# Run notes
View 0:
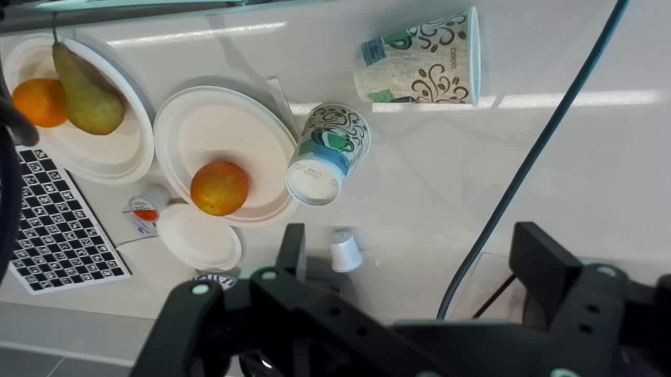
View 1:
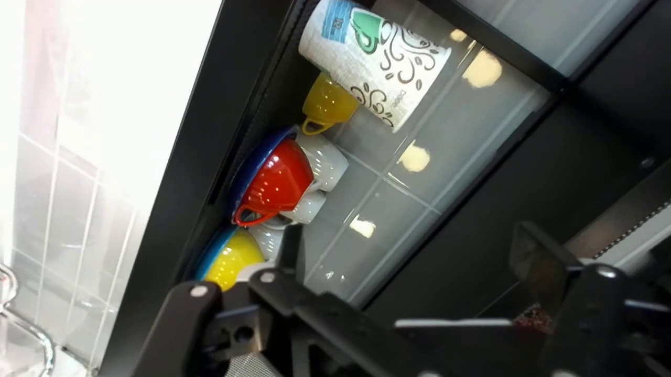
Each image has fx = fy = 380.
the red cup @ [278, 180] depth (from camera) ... 40.9 centimetres
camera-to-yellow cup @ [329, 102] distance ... 53.3 centimetres
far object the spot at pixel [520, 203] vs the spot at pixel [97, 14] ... the spot at pixel [97, 14]
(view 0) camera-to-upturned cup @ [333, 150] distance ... 40.9 centimetres
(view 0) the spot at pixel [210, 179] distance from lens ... 52.6 centimetres
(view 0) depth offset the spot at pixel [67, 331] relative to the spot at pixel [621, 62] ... 43.5 centimetres
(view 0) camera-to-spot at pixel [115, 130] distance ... 53.4 centimetres
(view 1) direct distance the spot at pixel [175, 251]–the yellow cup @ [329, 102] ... 27.6 centimetres
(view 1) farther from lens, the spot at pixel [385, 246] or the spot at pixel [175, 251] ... the spot at pixel [385, 246]
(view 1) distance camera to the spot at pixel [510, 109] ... 58.2 centimetres
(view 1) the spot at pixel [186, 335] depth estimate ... 9.0 centimetres
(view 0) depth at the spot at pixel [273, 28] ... 43.6 centimetres
